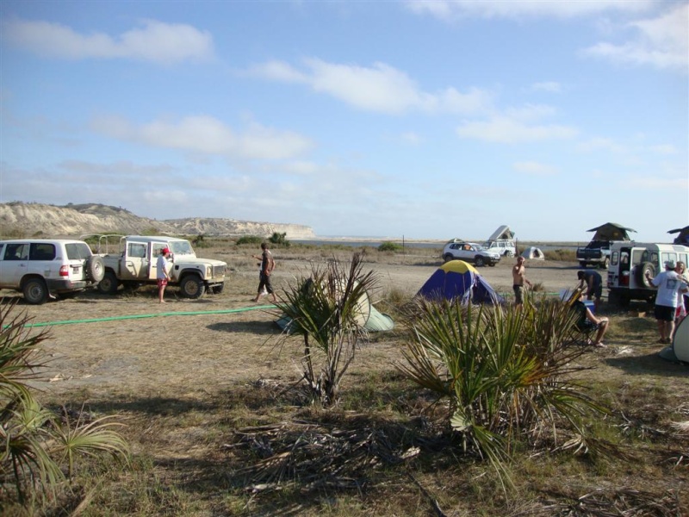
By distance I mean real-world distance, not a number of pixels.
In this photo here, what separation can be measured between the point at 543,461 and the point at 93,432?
382 centimetres

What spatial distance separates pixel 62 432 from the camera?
405 cm

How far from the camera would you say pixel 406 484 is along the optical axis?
15.3 feet

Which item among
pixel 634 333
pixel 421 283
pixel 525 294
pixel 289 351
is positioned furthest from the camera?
pixel 421 283

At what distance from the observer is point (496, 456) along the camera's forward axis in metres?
4.79

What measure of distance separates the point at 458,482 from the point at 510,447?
0.78 m

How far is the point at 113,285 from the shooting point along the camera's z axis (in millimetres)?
16328

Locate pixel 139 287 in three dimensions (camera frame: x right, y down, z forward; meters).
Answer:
(-6.25, 0.88, 17.38)

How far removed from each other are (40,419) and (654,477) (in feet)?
16.1

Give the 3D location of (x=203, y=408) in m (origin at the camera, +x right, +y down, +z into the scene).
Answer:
(-1.60, 1.71, 6.50)

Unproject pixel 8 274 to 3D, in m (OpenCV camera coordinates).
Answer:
(-8.65, 0.41, 14.69)

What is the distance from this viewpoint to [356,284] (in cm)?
645

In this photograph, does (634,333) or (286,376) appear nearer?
(286,376)

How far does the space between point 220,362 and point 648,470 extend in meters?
6.02

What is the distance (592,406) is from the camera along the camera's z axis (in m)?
4.91

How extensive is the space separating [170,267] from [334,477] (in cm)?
1229

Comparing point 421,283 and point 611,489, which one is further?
point 421,283

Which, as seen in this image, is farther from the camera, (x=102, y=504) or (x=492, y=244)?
(x=492, y=244)

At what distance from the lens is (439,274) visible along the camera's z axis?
13586mm

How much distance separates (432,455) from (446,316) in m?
1.26

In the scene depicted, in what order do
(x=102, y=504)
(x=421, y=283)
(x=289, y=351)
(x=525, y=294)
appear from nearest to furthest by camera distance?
(x=102, y=504) → (x=525, y=294) → (x=289, y=351) → (x=421, y=283)

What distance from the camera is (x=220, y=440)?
5.56 meters

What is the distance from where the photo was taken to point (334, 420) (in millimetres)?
5797
